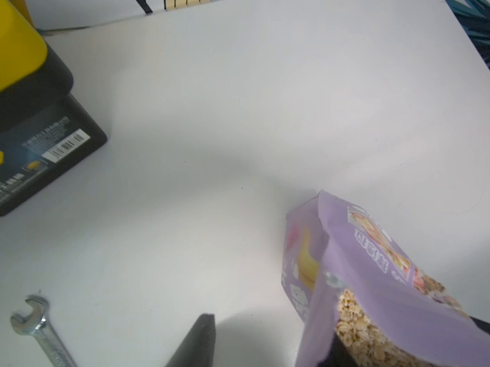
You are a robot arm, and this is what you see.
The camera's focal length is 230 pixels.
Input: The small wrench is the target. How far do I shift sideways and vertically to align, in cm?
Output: 22.2 cm to the left, 12.4 cm down.
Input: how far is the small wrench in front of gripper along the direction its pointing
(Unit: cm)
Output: 8.3 cm.
